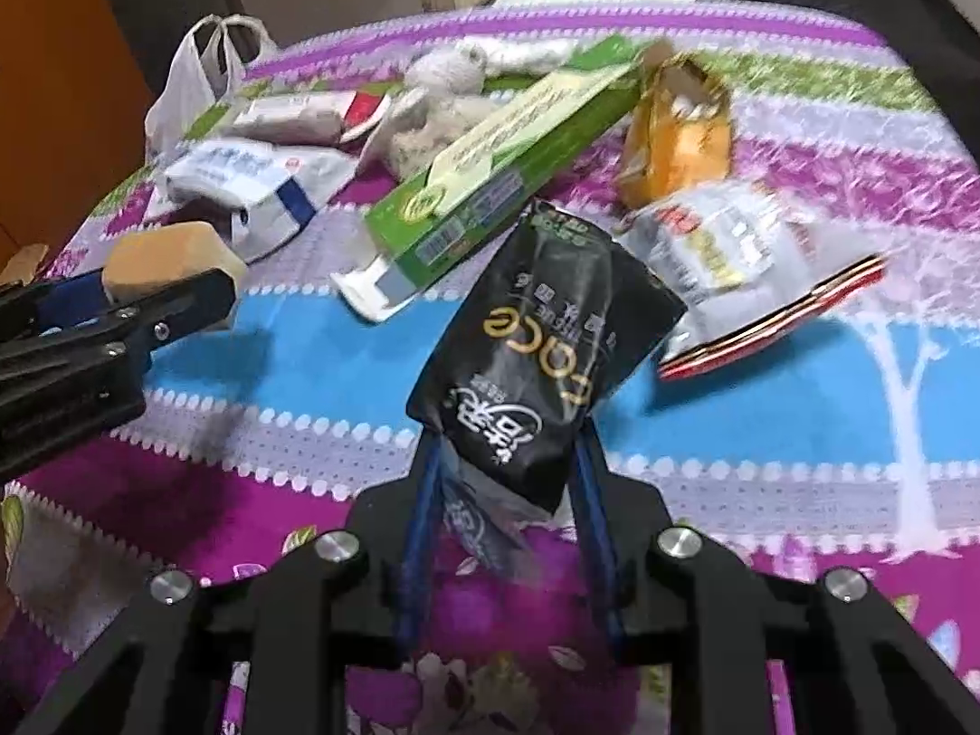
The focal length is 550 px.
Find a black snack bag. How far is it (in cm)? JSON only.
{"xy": [562, 316], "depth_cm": 12.0}
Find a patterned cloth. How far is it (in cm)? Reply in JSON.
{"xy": [909, 438], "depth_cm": 15.0}
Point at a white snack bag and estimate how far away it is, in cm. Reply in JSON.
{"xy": [271, 189], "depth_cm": 26.1}
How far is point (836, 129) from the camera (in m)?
0.263
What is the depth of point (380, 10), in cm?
113.1
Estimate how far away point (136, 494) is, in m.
0.187
